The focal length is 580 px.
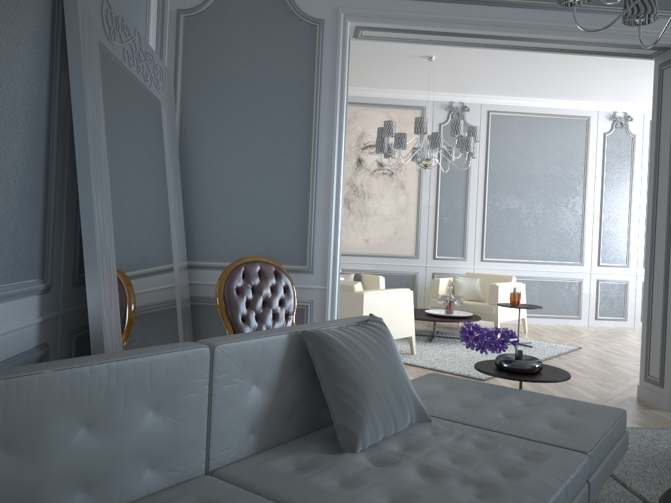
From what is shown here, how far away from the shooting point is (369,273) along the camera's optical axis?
699cm

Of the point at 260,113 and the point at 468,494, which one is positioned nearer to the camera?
the point at 468,494

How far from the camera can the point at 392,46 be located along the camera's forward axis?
537 centimetres

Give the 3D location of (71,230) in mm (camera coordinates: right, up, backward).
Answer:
(-893, 38, -1962)

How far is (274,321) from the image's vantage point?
9.92 feet

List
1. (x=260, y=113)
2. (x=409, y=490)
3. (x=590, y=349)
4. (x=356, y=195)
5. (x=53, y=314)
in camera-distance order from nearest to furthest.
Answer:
(x=409, y=490)
(x=53, y=314)
(x=260, y=113)
(x=590, y=349)
(x=356, y=195)

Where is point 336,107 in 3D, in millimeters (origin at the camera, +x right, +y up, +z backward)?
(6, 761, -3292)

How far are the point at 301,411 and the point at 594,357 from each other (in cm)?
416

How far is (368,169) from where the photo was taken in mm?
6978

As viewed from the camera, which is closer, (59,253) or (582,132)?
(59,253)

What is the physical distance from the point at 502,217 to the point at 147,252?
547 cm

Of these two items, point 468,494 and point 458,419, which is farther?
point 458,419

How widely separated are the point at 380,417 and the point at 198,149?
2099 millimetres

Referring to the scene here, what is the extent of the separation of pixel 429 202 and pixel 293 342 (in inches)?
219

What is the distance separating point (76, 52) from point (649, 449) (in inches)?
115

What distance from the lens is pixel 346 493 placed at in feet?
4.28

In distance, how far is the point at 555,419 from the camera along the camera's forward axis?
196 cm

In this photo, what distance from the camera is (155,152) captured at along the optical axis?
2.70 m

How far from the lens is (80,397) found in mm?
1137

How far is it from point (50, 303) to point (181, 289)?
3.83 ft

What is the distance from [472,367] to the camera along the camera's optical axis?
443 centimetres

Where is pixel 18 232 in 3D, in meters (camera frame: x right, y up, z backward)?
(-0.87, 0.02, -1.59)

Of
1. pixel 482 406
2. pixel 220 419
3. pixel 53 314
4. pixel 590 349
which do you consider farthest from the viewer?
pixel 590 349
